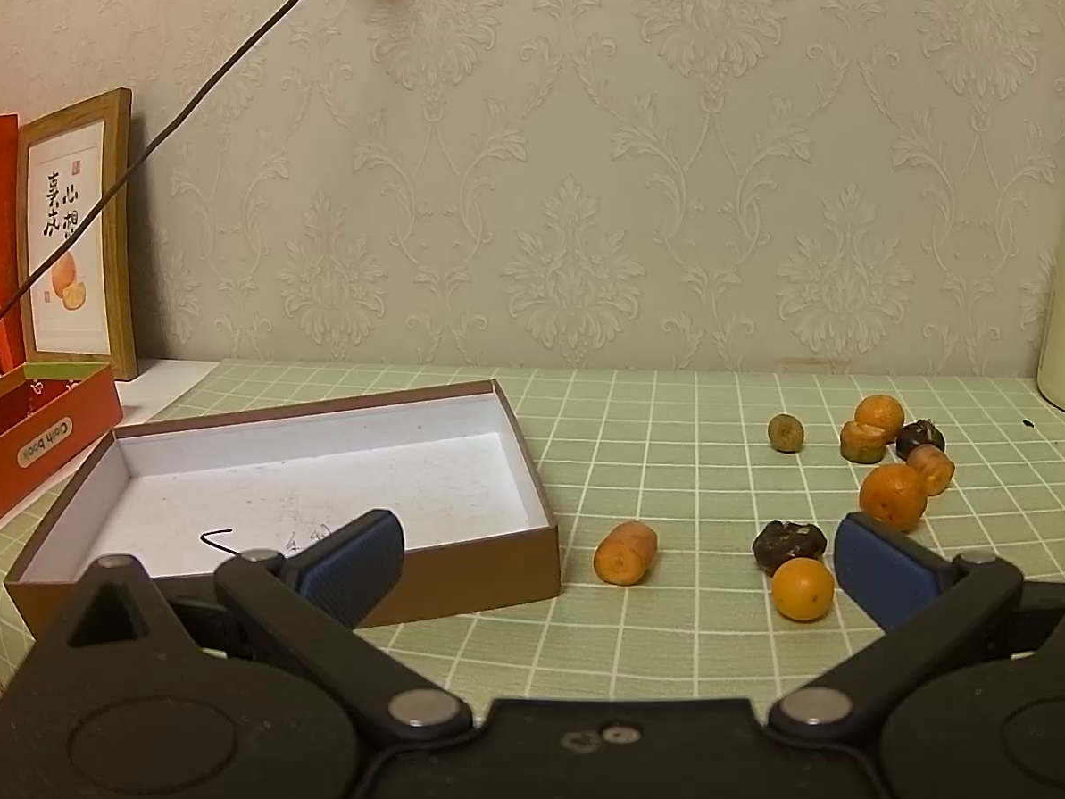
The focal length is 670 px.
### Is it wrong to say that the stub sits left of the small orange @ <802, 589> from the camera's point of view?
no

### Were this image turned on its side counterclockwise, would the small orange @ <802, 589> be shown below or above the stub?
above

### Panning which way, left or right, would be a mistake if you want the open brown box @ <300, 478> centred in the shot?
right

